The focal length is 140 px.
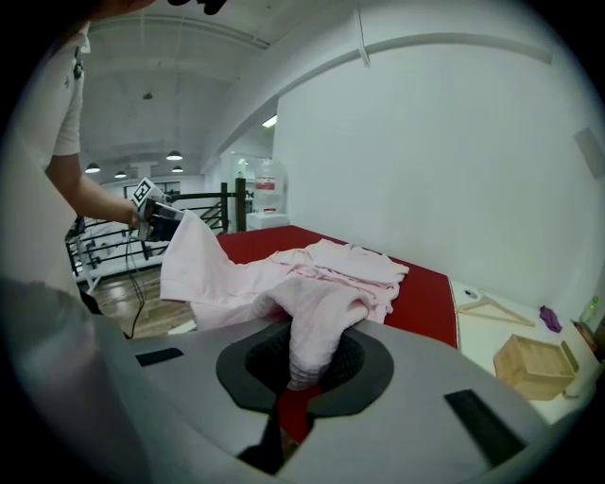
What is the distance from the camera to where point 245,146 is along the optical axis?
3.54m

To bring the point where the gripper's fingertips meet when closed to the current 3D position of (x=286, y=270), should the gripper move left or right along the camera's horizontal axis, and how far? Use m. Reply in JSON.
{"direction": "left", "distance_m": 0.068}

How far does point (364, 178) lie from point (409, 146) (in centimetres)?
29.6

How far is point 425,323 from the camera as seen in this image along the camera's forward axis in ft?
0.92

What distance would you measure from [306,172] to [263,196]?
39.8 cm

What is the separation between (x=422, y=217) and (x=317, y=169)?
750 millimetres

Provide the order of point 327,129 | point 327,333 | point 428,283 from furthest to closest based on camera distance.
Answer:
1. point 327,129
2. point 428,283
3. point 327,333

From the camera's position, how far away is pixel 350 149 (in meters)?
0.78

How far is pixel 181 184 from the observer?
405.3cm

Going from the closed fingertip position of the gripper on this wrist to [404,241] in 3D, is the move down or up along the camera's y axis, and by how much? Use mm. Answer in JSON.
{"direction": "up", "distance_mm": 47}

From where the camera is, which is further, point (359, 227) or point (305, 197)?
point (305, 197)

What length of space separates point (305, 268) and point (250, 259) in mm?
251

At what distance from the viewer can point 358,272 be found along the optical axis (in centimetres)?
51.3

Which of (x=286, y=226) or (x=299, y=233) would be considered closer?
(x=299, y=233)

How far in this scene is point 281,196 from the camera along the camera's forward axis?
1201 millimetres

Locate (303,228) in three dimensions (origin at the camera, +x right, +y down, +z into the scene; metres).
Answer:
(-0.036, -0.100, 1.173)

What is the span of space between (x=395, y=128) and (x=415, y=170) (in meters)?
0.26

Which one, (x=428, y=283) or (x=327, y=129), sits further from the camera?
(x=327, y=129)

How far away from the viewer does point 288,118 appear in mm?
1104

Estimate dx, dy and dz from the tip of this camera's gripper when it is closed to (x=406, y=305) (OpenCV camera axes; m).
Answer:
(0.295, 0.140, 0.246)

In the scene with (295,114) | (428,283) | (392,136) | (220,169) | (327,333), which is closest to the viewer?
(327,333)

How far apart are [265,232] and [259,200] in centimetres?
32.3

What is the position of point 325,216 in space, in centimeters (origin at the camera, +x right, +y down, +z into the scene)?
(12.3, -16.7, 99.9)

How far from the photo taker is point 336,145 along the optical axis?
2.741 feet

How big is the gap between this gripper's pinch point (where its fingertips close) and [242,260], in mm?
532

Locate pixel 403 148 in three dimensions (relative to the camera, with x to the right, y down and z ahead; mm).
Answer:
(478, -463, 571)

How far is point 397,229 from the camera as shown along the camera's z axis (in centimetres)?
67.5
